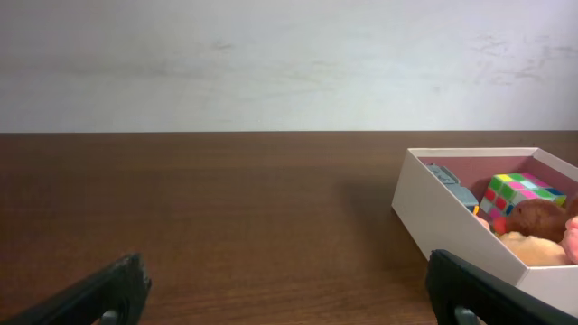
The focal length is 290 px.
The lateral shift required before the jaws line up with the puzzle cube is 287 mm right.
The fingertips would come level with the puzzle cube after a forward move of 249 mm.
